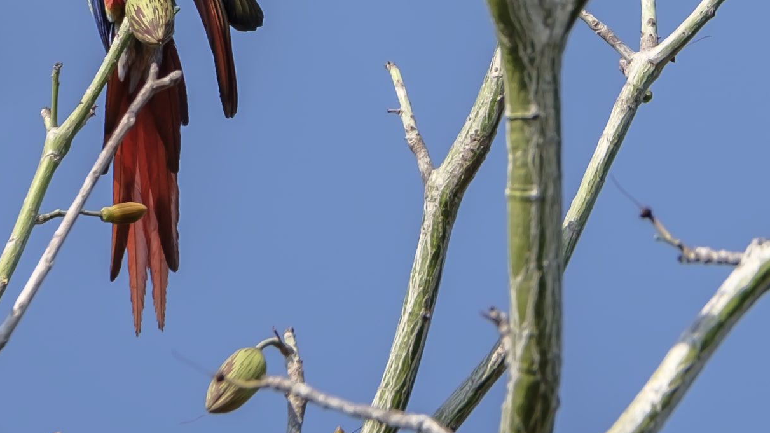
Of the two, the dried seed pod at (233, 373) and the surface at (545, 211), the farther is the dried seed pod at (233, 373).
Along the camera's viewing axis, the surface at (653, 409) is six feet out.
The depth of the surface at (548, 27) is six feet.
Along the camera's viewing axis, the surface at (735, 276) is six feet out.
The distance from the surface at (735, 276) to the surface at (548, 27) is one foot.
